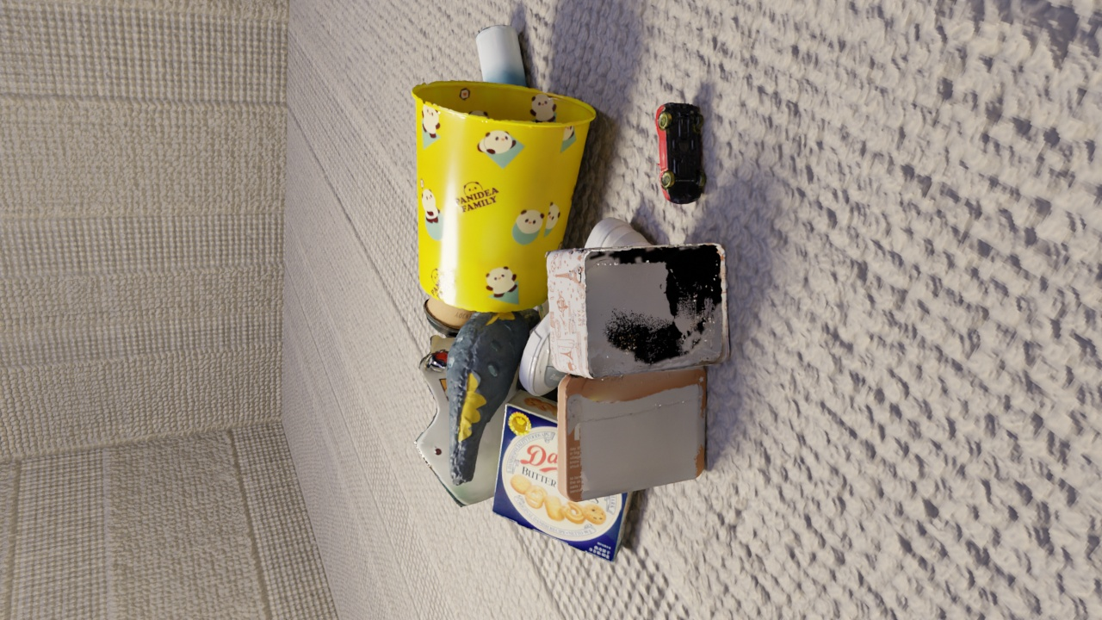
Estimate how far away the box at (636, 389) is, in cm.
81.9
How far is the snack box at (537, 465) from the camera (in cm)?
102.5
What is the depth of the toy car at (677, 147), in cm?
83.0
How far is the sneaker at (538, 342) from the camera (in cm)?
95.1
